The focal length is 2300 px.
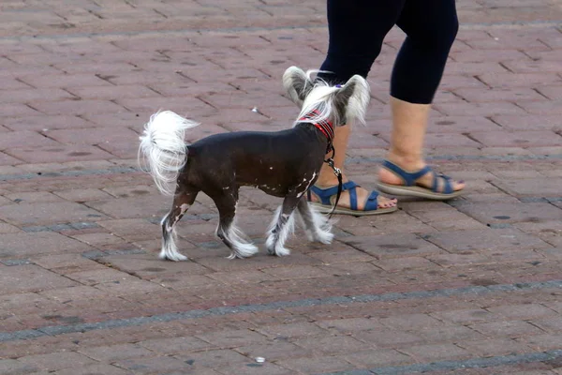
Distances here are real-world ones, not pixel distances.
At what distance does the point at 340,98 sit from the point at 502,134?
3963mm

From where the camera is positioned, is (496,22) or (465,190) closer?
(465,190)

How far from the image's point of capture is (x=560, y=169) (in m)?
12.0

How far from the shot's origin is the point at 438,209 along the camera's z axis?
1080cm

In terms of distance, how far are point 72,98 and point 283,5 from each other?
4986 millimetres

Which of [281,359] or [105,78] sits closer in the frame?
[281,359]

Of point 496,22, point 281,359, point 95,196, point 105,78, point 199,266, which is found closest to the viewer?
point 281,359

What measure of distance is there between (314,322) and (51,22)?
901 cm

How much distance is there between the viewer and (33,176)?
11227 millimetres

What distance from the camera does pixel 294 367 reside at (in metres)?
7.39

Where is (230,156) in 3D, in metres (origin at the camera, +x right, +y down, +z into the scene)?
(-0.19, -0.12, 8.84)

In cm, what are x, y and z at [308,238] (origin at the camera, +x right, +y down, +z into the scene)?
(12, 22, 983)

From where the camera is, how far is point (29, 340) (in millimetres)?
7641

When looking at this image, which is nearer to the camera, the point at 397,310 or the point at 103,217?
the point at 397,310

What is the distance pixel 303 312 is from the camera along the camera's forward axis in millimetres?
8305

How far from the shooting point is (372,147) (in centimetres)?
1262

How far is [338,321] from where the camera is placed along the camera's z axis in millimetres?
8180

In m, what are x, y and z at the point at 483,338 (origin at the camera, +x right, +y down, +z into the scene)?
(0.70, 0.52, 7.92)

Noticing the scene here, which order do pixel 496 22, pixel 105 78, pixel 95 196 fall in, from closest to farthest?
1. pixel 95 196
2. pixel 105 78
3. pixel 496 22

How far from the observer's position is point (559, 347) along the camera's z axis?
7.81 m

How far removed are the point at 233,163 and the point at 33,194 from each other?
2101 mm

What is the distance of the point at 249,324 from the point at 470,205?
301cm

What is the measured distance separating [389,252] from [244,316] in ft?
5.10
